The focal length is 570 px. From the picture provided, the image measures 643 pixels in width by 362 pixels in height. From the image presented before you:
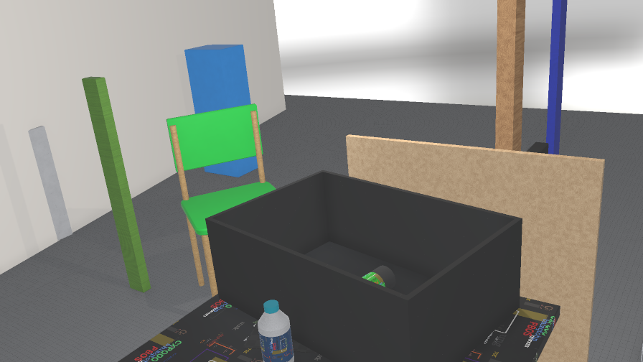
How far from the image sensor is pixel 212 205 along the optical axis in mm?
2599

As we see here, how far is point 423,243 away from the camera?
1.425 m

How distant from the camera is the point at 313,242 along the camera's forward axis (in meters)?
1.642

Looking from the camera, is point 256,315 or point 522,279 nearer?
point 256,315

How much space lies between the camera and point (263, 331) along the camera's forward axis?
1.136m

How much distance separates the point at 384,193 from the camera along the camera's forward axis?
146.9 cm

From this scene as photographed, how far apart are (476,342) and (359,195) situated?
51.2cm

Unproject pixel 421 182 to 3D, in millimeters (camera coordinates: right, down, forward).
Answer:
(312, 6, 1792)

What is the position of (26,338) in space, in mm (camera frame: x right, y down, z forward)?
(-1308, 699, 2550)

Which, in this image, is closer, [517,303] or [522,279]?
[517,303]

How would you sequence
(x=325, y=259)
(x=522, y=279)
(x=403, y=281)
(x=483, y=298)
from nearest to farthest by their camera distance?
(x=483, y=298), (x=403, y=281), (x=325, y=259), (x=522, y=279)

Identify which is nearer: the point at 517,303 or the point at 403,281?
the point at 517,303

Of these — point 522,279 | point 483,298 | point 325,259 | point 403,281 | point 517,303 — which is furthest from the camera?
point 522,279

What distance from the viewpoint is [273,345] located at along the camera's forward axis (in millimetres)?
1141

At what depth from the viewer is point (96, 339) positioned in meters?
2.496

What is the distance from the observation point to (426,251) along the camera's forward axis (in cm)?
142.6

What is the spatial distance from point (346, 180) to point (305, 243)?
0.219 meters

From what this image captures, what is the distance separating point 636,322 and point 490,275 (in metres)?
1.473

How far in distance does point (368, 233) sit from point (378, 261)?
0.078 m

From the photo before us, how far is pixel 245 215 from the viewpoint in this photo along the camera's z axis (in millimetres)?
1445

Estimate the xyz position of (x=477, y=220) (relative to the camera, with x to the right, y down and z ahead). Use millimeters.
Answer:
(350, 88, 1288)

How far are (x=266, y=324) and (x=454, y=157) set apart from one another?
832 mm

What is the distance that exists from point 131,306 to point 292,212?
4.980 feet
